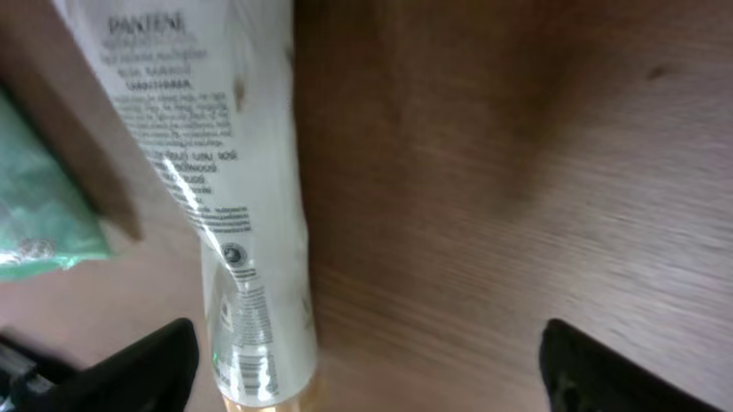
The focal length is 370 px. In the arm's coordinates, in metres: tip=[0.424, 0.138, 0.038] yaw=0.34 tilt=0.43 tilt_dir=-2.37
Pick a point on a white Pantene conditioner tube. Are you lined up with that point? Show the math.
White Pantene conditioner tube: at (189, 57)
Going straight down, the gripper lands at: (415, 233)
Error right in the image: about -0.044 m
Error up in the image: about 0.064 m
Image right, in the arm's axes = (cos(yaw), sin(yaw)) = (cos(0.34), sin(0.34)) = (0.943, 0.333)
Image up, in the arm's axes = (-sin(yaw), cos(yaw)) = (-0.333, 0.943)
Move = error right * image right + error up * image up = -0.044 * (0.943, 0.333) + 0.064 * (-0.333, 0.943) = (-0.063, 0.046) m
Target = tip + move = (0.424, 0.138) + (-0.063, 0.046) = (0.361, 0.184) m
Distance to move = sqrt((-0.063)^2 + 0.046^2) = 0.078 m
Lined up (within 0.02 m)? 0.078 >= 0.02, so no
